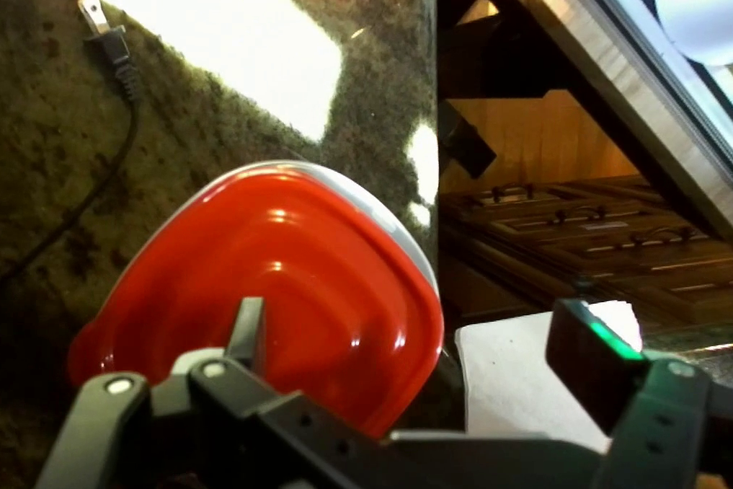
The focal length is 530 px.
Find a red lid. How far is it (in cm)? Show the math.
Position in the image: (270, 239)
Edges: (129, 266), (442, 321)
Span in the image = √((442 − 129)² + (321 − 266)²) = 318 px
True span ≈ 15.5 cm
Depth = focal length × true span ÷ span in the image = 530 × 15.5 ÷ 318 = 25.8 cm
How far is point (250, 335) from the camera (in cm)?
13.2
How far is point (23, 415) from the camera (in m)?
0.342
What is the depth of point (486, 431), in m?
0.408
